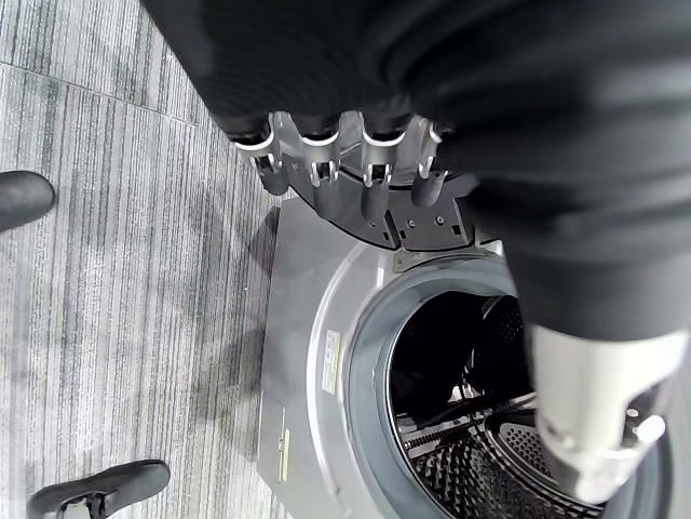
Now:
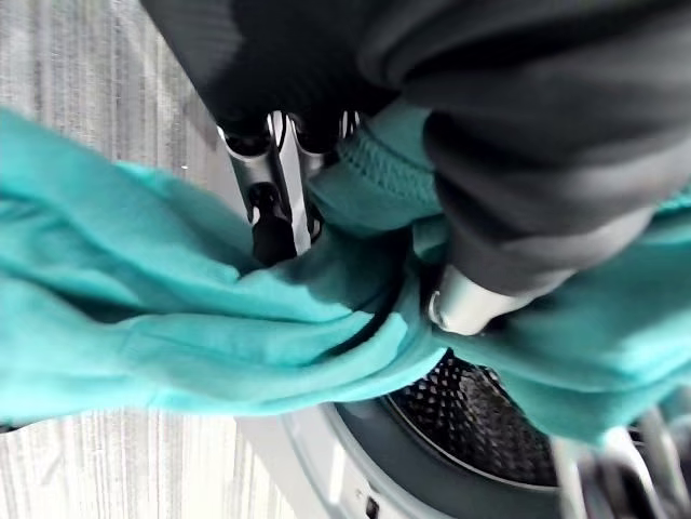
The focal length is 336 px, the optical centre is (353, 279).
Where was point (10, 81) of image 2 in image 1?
[140, 253]
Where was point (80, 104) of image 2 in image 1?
[185, 264]
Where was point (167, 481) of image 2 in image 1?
out of view
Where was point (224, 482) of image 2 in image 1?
out of view
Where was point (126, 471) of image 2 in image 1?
out of view
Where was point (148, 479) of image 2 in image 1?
out of view
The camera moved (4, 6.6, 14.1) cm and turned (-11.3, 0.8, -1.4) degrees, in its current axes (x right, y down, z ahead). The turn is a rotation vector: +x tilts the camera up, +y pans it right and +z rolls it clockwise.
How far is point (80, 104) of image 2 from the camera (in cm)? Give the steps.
In image 1: (185, 264)
Lens distortion: small
With the camera's turn undone = (185, 264) rotated by (11.3, -0.8, 1.4) degrees = (175, 191)
Shift in x = 175 - 80 = 95 px
Pixels from centre = 175 - 353 = -178 px
Depth = (focal length × move right - pixels from centre × move ahead) / shift = (336 × 4 - (-178) × 14.1) / 95 = (1344 - (-2509.8)) / 95 = 3853.8 / 95 = 40.6 cm
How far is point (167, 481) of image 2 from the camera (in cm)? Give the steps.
In image 1: out of view, so can't triangulate
Depth ≈ 58.2 cm
